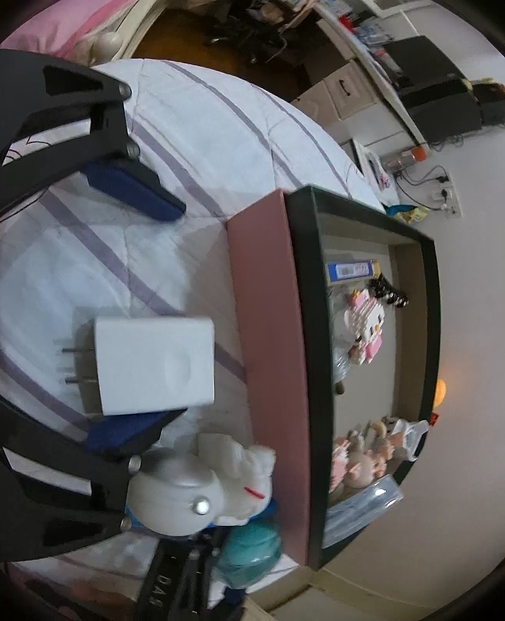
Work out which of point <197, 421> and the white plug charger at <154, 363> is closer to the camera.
The white plug charger at <154, 363>.
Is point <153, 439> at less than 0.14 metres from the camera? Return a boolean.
True
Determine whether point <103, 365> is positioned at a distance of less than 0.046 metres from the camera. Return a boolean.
False
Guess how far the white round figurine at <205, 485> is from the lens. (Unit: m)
About 0.073 metres.
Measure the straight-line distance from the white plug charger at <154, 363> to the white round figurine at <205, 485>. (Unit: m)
About 0.053 metres.
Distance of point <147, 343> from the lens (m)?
About 0.084 metres.
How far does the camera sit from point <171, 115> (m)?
About 0.103 metres.
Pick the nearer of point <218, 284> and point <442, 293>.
Point <218, 284>.
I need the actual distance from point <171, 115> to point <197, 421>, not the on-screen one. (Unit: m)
About 0.173 metres.
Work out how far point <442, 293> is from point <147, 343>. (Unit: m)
About 1.264 metres.
